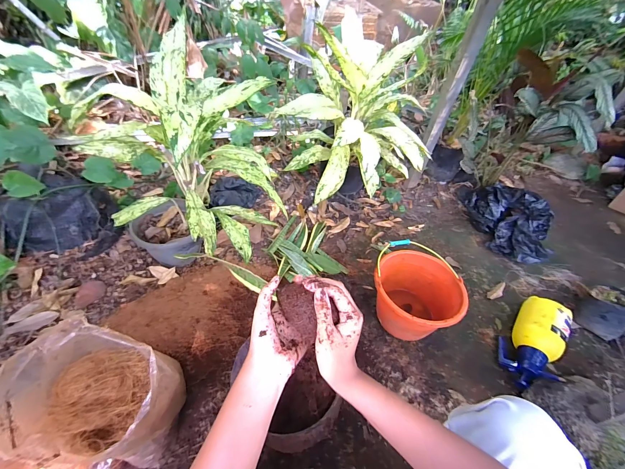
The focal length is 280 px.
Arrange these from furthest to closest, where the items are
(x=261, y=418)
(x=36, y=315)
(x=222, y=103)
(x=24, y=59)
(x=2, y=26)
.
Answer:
(x=2, y=26), (x=24, y=59), (x=36, y=315), (x=222, y=103), (x=261, y=418)

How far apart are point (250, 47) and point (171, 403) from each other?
1656 millimetres

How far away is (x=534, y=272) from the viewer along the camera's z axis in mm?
1159

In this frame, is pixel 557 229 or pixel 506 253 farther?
pixel 557 229

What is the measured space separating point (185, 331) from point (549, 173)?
2045mm

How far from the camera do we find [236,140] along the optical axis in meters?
1.382

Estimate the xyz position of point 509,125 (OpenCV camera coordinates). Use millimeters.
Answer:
(917, -509, 1302)

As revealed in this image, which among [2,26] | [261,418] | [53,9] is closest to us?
[261,418]

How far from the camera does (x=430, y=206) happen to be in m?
1.422

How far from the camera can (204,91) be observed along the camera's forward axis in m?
0.847

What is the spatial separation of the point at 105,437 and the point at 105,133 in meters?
0.642

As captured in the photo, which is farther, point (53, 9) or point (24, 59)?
point (53, 9)

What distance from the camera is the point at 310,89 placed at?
1.776 metres

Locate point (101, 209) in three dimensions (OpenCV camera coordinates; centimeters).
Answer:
(-78.0, -9.1, 103.4)

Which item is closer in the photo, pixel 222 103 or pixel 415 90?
pixel 222 103

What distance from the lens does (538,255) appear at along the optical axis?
3.886 ft

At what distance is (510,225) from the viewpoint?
4.076ft

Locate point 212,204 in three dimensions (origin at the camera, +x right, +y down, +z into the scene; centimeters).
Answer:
(-40.9, -12.3, 114.3)

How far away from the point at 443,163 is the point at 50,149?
168.4cm

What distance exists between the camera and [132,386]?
0.583 meters

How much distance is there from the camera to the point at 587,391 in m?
0.719

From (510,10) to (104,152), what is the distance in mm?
1553

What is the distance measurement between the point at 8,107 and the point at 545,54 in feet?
7.626
